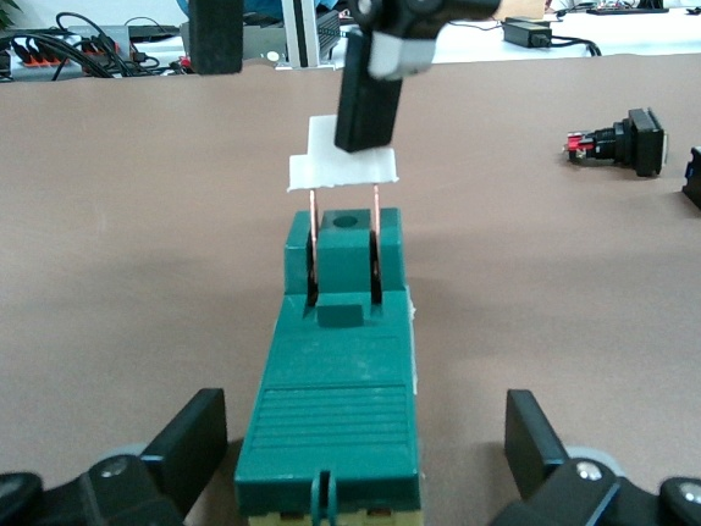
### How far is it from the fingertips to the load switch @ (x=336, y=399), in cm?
4.4 centimeters

